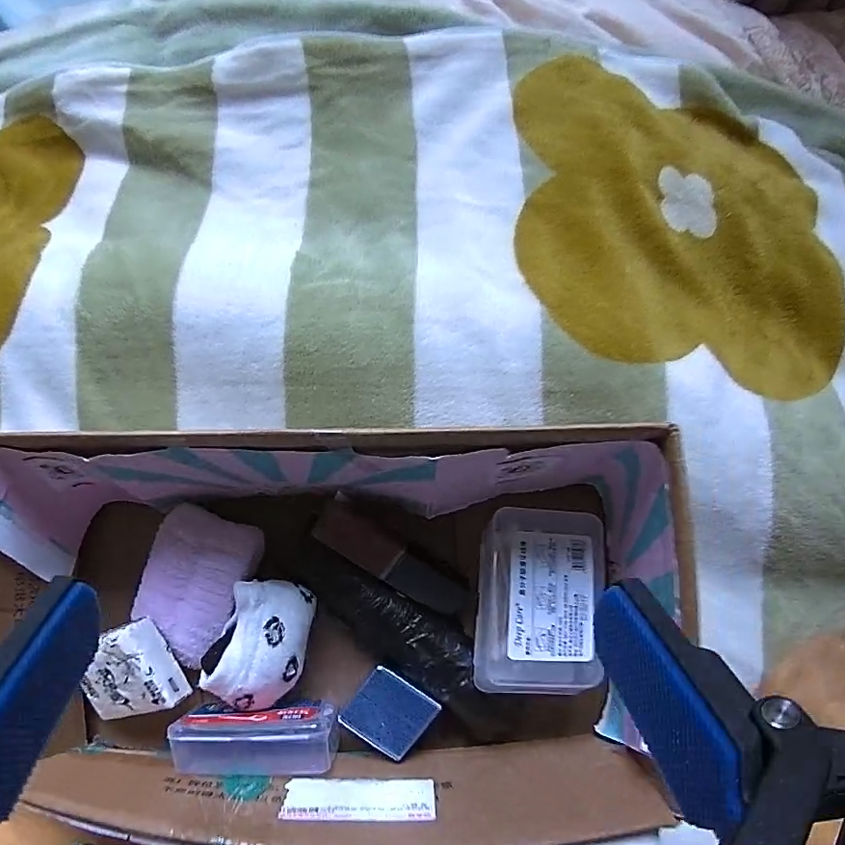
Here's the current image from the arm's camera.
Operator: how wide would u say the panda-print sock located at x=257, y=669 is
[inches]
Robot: 1.5 inches.
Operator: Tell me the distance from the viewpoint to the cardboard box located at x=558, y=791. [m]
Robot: 0.205 metres.
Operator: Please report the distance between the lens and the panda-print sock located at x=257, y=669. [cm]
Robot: 25.6 centimetres.
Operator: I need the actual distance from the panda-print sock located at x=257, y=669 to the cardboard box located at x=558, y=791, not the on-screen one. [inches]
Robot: 5.8 inches.
